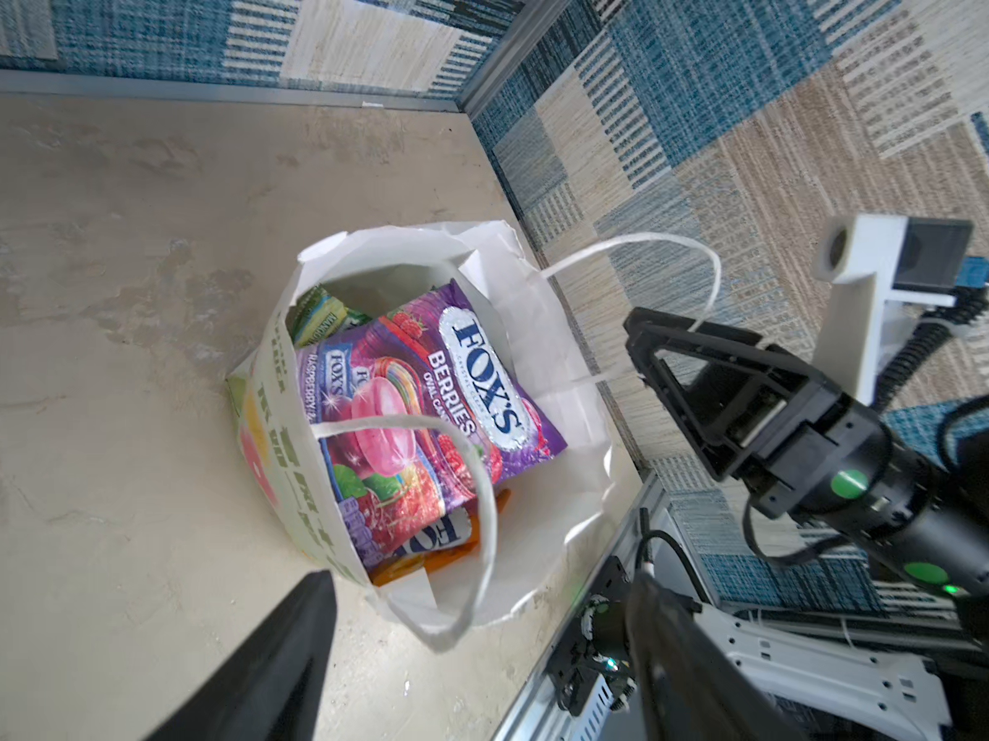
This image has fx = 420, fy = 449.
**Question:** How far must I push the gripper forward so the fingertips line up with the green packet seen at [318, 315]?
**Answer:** 0.210 m more.

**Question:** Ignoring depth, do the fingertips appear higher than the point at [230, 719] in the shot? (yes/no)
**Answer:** Yes.

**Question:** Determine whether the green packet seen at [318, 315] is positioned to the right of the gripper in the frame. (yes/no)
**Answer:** No

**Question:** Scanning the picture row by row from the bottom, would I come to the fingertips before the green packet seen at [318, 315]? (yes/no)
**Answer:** Yes.

